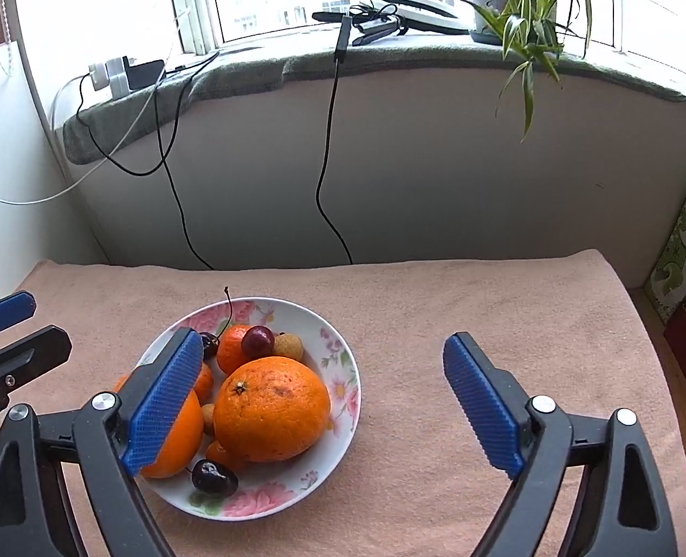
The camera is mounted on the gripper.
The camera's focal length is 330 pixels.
Operator: Tell me the distance from the camera to point (351,480).
Options: 190 millimetres | 416 millimetres
Robot: 190 millimetres
Operator: What's the z-distance of point (240,207) from the camera?
Options: 446 millimetres | 931 millimetres
Robot: 446 millimetres
Operator: Point (248,389) is how far from the camera?
Options: 257 millimetres | 177 millimetres | 122 millimetres
Robot: 177 millimetres
